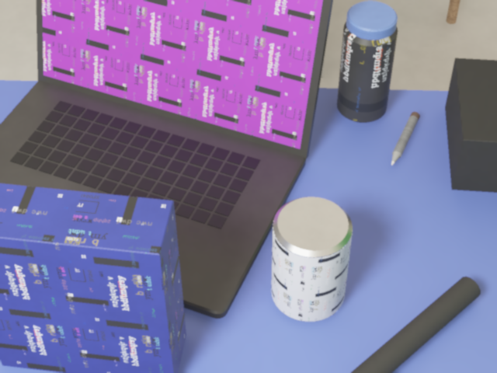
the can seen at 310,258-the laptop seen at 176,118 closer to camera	The can.
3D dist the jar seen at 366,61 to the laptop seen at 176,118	23 centimetres.
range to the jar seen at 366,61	103 centimetres.
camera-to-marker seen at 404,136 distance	107 centimetres.
